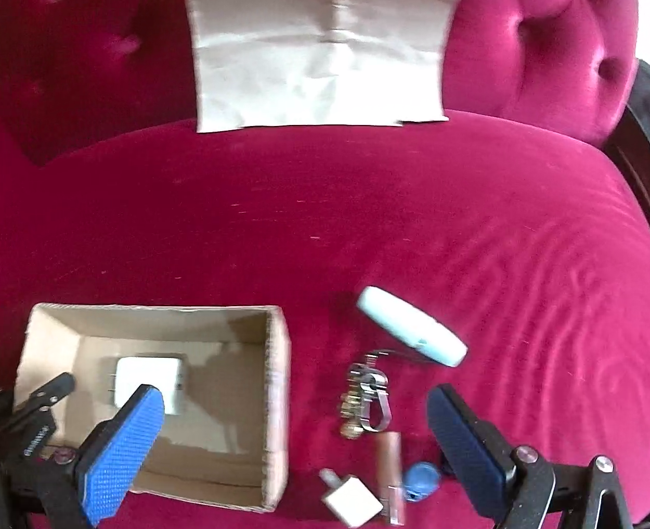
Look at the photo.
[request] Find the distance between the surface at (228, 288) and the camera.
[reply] Estimated at 0.256 metres.
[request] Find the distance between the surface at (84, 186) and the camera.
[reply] Estimated at 0.321 metres.
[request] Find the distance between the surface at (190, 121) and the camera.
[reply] Estimated at 0.374 metres.
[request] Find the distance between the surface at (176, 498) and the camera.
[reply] Estimated at 0.126 metres.
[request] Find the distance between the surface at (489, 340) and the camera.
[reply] Estimated at 0.239 metres.
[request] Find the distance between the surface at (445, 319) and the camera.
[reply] Estimated at 0.247 metres.
